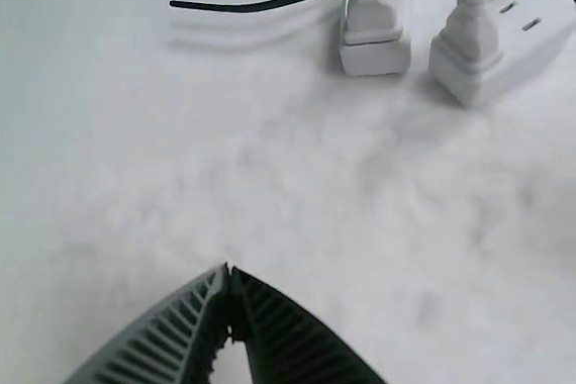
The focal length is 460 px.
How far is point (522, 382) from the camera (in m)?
0.144
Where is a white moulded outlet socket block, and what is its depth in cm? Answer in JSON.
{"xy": [534, 18], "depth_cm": 17.3}
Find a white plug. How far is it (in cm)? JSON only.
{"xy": [376, 0], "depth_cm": 17.3}
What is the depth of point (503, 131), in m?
0.178
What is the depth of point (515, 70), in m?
0.175
